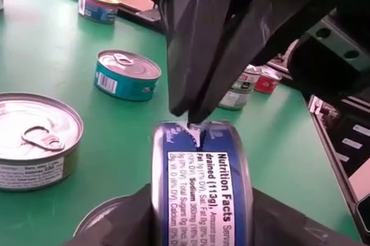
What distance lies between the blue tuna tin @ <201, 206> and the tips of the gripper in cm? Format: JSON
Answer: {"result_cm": 2.7}
